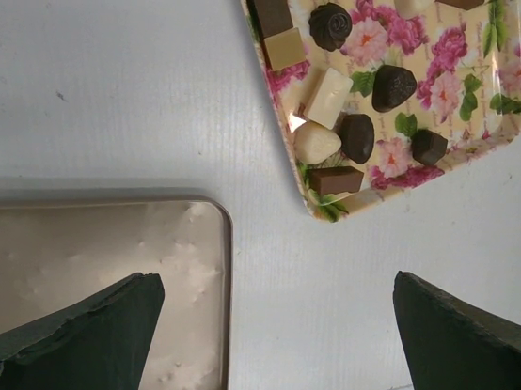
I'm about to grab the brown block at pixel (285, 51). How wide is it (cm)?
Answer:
Approximately 2.4 cm.
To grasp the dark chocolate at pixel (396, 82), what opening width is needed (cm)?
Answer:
About 2.9 cm.
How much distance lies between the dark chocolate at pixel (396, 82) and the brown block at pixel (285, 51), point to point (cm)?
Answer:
roughly 8.6 cm
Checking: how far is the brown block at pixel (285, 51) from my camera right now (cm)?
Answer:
The depth is 25.8 cm.
